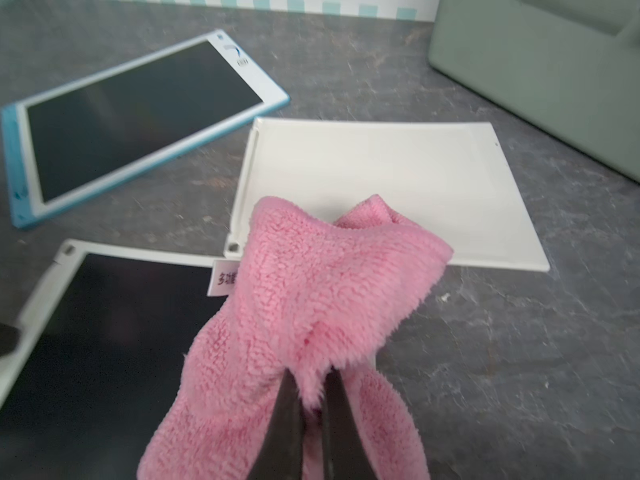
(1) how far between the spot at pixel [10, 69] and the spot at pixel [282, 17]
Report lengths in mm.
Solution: 414 mm
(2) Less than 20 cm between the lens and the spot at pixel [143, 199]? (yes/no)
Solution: no
